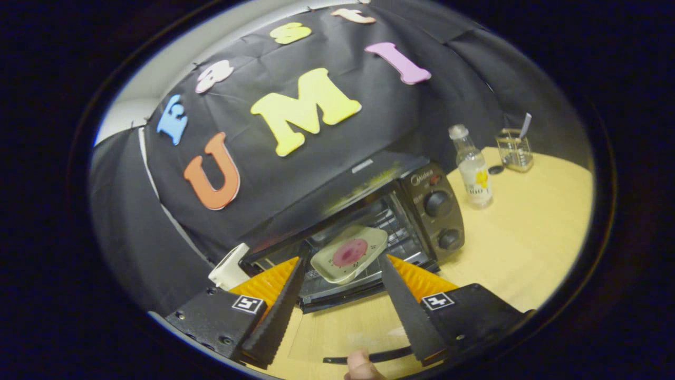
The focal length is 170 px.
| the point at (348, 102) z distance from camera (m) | 0.490 |
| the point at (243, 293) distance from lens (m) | 0.073 |
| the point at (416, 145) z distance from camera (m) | 0.528 |
